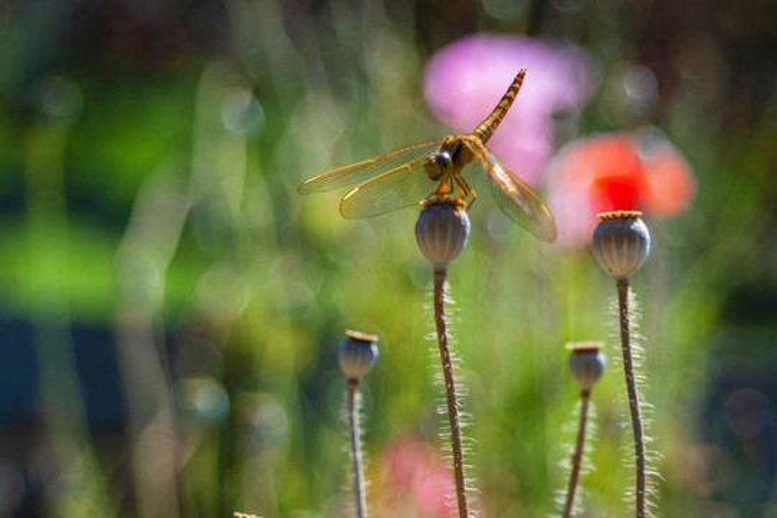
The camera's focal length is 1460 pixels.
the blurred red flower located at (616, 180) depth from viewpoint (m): 0.550
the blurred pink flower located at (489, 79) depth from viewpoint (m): 0.611
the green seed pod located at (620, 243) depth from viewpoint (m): 0.258
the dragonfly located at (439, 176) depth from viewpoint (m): 0.269
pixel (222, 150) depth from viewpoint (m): 0.787
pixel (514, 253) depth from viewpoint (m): 0.606
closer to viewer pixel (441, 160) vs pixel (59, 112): pixel (441, 160)
